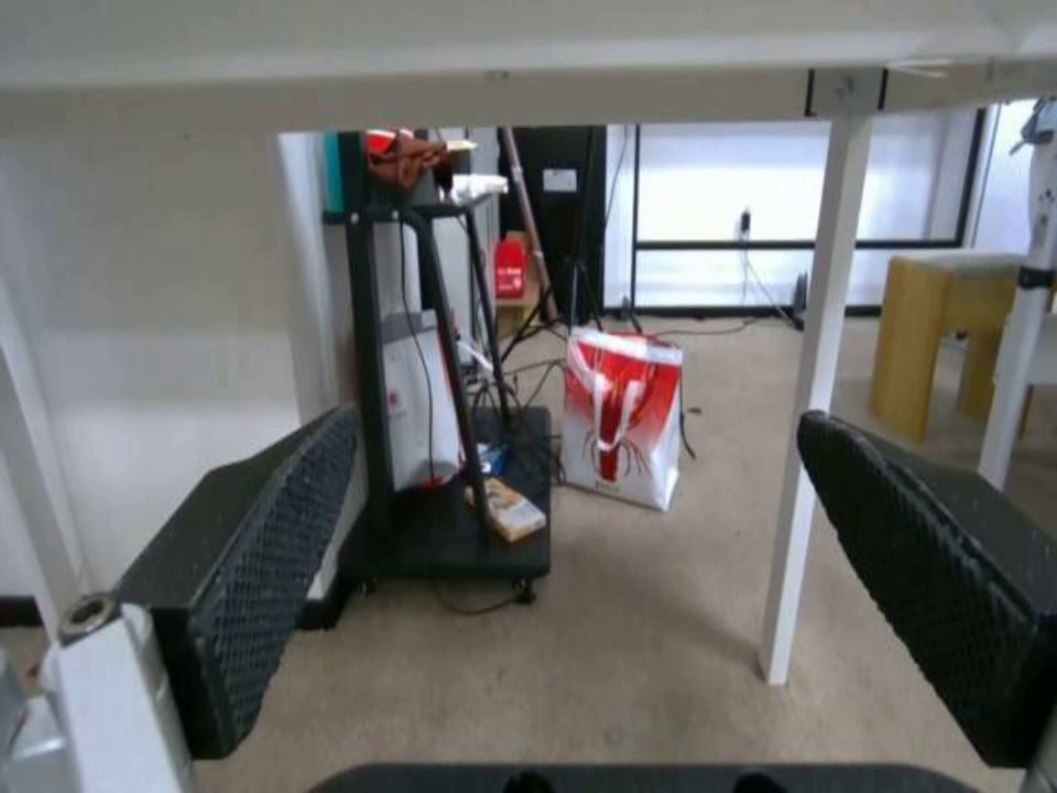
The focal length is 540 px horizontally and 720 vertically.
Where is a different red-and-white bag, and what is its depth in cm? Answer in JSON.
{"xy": [622, 430], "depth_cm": 132.5}
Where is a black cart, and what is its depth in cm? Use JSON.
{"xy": [451, 553], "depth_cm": 108.5}
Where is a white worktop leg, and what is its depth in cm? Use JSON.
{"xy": [816, 355], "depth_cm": 74.7}
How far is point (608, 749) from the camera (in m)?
0.813
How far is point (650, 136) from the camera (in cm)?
277.8
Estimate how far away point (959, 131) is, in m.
2.646
